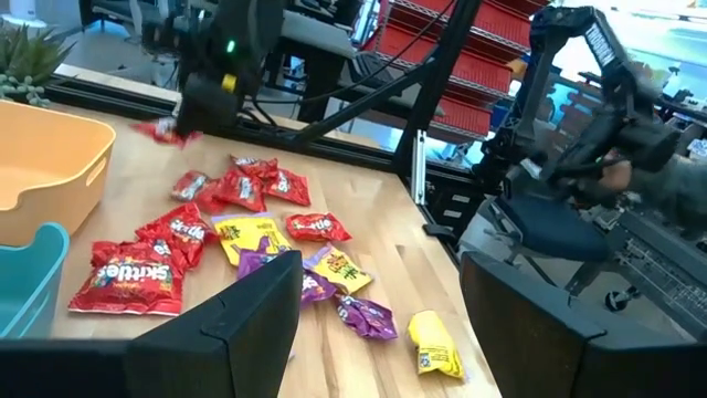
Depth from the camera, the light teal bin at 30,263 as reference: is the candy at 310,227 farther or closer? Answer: farther
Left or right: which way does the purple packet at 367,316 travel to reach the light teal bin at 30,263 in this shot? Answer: left
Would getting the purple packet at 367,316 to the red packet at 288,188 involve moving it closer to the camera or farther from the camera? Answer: farther
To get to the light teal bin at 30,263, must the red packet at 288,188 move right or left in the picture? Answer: left
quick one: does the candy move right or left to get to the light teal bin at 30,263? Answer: left
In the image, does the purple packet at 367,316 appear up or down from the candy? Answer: down
